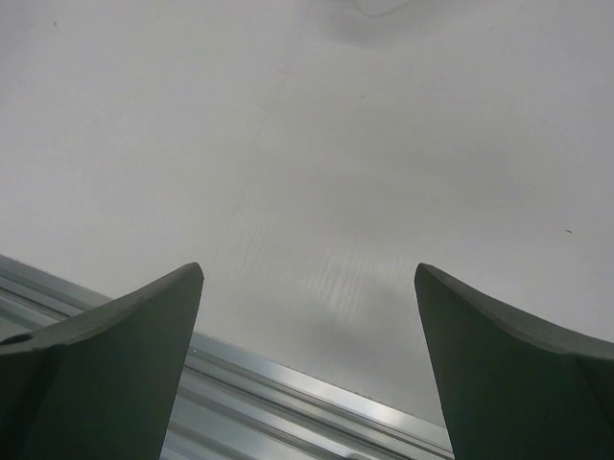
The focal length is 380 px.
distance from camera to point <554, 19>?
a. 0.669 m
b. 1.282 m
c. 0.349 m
c

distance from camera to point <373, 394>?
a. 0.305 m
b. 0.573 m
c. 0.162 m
a

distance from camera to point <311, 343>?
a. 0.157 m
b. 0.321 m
b

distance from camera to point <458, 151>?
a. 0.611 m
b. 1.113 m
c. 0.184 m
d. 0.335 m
d

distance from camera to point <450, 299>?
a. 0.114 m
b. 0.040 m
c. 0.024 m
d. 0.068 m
a

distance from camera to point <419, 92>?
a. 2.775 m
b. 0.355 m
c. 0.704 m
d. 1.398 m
b

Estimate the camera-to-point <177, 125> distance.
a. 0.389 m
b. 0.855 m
a

